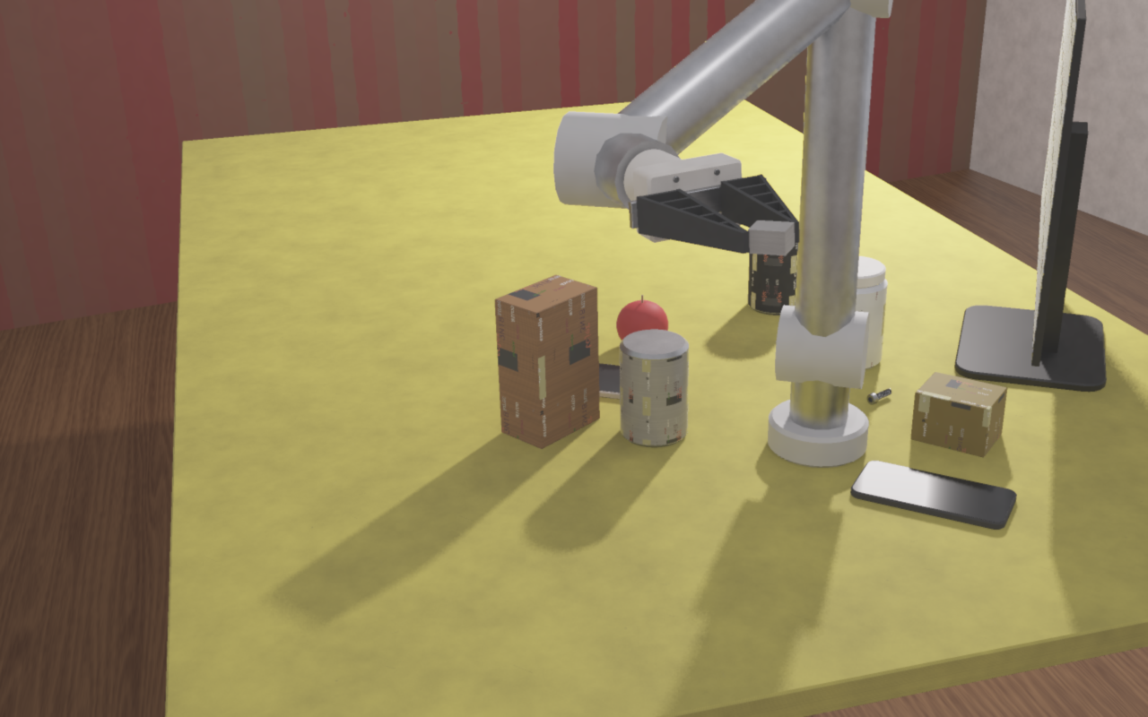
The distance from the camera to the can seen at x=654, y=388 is 1.37 meters.
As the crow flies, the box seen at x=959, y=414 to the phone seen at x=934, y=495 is 0.12 meters.
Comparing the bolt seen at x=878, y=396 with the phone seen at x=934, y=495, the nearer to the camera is the phone.
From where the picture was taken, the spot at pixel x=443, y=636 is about 1.11 meters away.
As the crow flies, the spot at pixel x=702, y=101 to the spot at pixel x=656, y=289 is 0.72 meters.
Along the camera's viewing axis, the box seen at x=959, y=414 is 1.36 meters out.
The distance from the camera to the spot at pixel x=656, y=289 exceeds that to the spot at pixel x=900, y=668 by 0.78 meters.
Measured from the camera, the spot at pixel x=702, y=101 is 1.11 meters away.
